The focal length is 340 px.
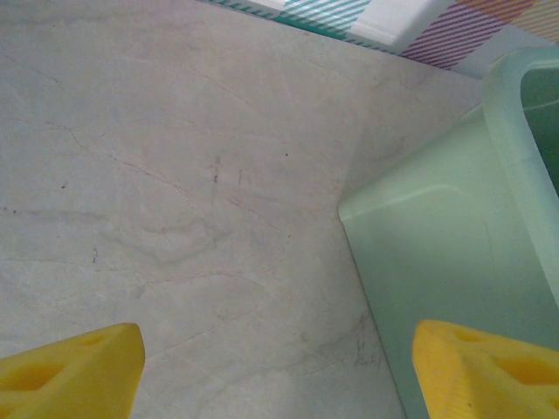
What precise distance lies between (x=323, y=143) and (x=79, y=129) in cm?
22.4

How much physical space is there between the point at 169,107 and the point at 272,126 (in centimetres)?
9.8

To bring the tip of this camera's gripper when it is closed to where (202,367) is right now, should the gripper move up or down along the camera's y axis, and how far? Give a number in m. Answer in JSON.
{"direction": "down", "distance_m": 0.085}

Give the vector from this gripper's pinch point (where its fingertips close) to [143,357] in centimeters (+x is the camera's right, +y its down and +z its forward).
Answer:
(-3.7, 0.5, 0.1)

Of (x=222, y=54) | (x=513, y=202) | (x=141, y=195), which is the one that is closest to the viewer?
(x=513, y=202)

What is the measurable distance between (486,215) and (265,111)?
22.3cm

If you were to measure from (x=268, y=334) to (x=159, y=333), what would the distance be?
0.087 metres

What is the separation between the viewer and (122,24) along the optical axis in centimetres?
30.7

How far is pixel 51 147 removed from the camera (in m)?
0.260

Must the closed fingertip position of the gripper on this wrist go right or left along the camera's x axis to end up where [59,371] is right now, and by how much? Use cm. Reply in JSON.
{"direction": "left", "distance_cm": 4.4}

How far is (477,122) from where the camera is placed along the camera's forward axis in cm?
17.7

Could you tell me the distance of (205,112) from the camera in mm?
316

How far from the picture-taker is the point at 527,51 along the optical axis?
0.180 metres

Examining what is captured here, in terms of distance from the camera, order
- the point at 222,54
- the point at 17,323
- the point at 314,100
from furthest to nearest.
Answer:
the point at 314,100 > the point at 222,54 > the point at 17,323

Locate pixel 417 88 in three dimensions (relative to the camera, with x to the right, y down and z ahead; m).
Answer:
(0.182, -0.156, 0.435)

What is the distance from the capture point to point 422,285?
9.77 inches

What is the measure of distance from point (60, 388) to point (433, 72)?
1.693ft

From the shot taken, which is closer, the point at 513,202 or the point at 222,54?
the point at 513,202

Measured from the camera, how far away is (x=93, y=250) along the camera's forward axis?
0.253 m

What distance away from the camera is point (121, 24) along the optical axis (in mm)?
307

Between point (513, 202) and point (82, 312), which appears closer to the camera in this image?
point (513, 202)

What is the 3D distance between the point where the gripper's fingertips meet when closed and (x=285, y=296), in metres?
0.211

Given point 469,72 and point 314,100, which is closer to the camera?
point 314,100

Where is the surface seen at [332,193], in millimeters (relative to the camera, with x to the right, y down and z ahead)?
(58, -17, 346)

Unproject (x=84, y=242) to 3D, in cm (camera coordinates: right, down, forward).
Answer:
(-14.1, 2.3, 25.2)

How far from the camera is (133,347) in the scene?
88 mm

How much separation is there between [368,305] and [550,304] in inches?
6.91
